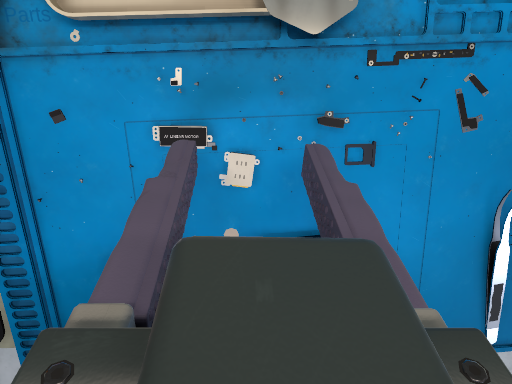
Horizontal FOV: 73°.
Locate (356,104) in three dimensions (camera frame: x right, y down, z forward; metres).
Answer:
(0.058, -0.051, 0.201)

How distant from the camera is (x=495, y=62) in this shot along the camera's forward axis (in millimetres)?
199

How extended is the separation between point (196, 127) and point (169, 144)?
1.8 centimetres

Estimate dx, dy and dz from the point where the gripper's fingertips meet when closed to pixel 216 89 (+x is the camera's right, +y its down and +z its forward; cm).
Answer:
(-1.9, -4.1, 2.6)

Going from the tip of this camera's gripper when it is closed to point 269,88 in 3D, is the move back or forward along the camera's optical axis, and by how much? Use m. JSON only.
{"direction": "forward", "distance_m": 0.028}

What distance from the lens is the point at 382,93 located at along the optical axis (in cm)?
20.0

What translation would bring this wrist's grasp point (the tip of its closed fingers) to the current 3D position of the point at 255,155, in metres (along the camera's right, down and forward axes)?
(0.002, -0.005, 0.038)

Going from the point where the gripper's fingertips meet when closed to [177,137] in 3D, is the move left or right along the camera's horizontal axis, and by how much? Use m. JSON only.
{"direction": "left", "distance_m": 0.042}

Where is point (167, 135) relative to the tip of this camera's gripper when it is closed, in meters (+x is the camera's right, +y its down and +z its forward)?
(-0.047, -0.015, 0.029)

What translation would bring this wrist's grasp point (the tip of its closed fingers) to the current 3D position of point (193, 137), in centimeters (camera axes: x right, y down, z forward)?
(-3.3, -1.5, 3.0)

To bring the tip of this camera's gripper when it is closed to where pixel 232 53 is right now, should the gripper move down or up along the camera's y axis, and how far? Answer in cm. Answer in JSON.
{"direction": "up", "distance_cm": 5.9}

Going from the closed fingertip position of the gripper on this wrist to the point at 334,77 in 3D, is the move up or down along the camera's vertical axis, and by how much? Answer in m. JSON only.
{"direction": "up", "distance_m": 0.048}

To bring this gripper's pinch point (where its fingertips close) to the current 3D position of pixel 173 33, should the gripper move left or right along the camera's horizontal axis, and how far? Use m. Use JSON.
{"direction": "left", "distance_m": 0.041}

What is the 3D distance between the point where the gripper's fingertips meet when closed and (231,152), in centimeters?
3.8

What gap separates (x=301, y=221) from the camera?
220 millimetres

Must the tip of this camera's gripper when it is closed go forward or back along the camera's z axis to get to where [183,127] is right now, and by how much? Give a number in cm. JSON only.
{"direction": "forward", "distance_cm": 2.8}

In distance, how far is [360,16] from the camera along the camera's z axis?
188mm

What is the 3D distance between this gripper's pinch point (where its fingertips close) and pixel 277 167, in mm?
44

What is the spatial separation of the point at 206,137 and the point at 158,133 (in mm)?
27
